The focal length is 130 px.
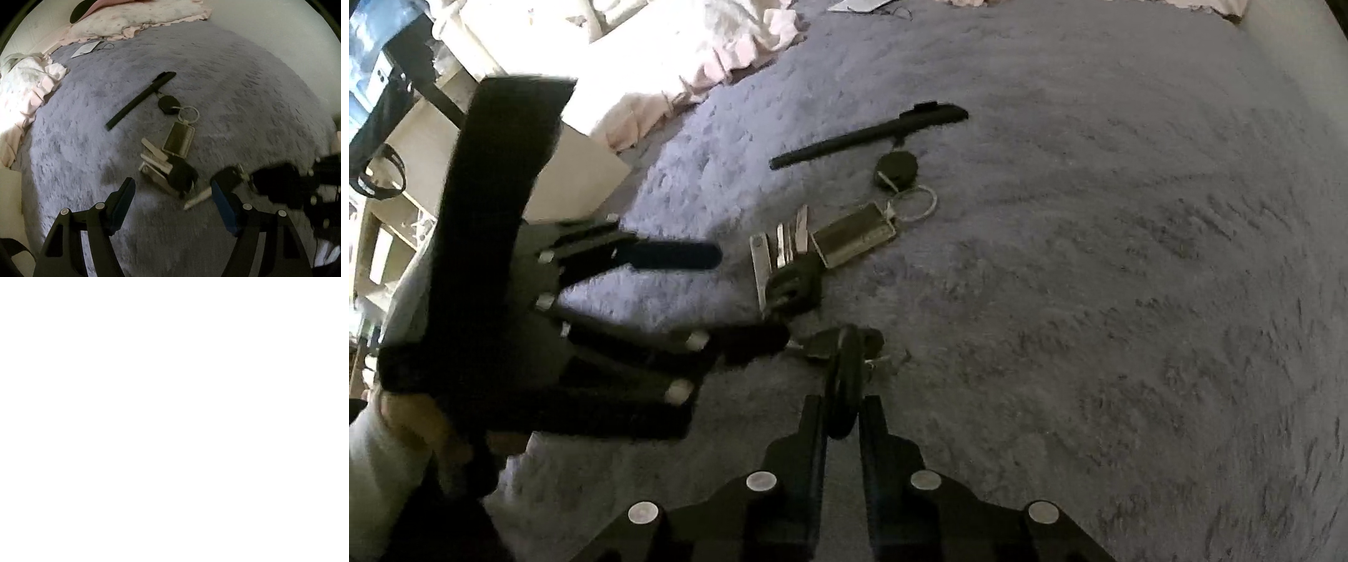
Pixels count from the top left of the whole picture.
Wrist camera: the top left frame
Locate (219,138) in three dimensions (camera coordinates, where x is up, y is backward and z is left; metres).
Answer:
(0.008, -0.160, -0.060)

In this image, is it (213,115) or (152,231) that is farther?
(213,115)

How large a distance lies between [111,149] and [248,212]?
0.146 m

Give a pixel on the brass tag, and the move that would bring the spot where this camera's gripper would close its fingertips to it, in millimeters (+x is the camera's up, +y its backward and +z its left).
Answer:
[179, 139], offset (40, -21, -8)

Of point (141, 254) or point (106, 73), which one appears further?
point (106, 73)

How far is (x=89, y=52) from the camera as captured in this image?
9.13 inches

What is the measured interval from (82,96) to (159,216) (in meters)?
0.213

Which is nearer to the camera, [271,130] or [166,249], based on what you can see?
[166,249]

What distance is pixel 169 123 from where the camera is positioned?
0.162 m

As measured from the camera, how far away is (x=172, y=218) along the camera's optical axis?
0.387 ft

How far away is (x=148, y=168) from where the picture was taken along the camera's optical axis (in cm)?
13.5

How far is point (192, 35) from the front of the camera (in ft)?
1.019

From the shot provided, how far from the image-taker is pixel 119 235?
0.105m

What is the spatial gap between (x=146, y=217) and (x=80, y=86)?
0.238 metres

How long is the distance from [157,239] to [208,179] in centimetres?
8.5

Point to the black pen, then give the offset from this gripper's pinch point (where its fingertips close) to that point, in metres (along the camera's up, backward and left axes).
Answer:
(141, 100), offset (0.096, -0.040, 0.043)

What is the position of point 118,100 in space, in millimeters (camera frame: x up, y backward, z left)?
(65, -171, 78)

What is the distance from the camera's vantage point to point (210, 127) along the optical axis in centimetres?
16.6

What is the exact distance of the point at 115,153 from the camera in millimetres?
141
